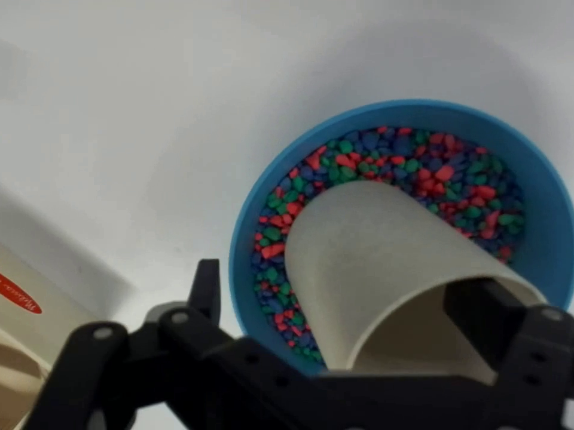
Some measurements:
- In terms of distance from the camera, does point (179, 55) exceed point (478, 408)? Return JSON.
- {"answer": true}
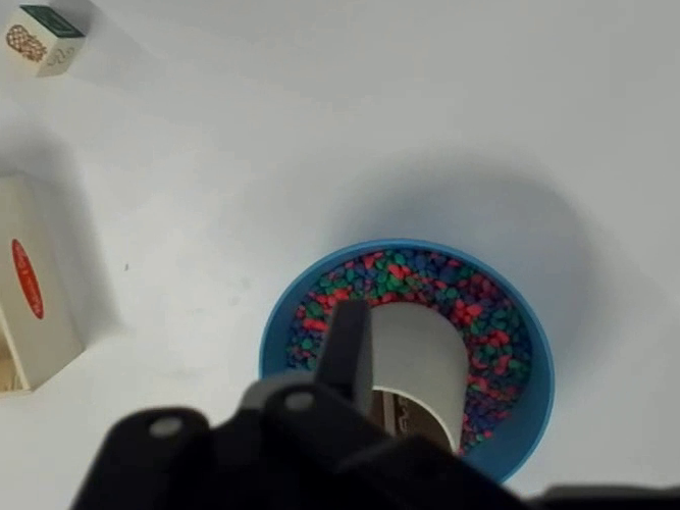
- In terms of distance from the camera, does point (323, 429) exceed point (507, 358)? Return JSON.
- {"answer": false}
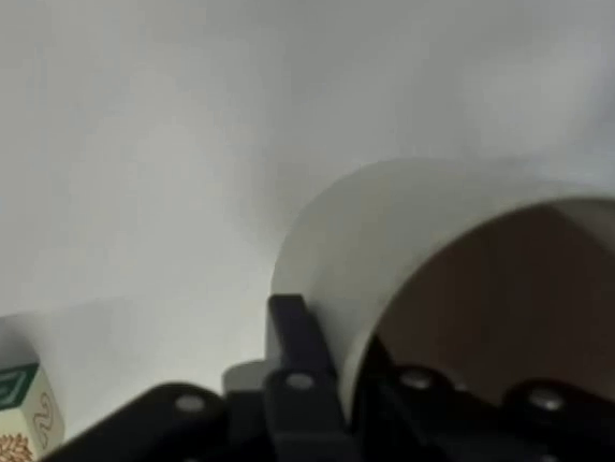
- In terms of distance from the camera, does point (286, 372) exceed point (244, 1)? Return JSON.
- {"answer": false}
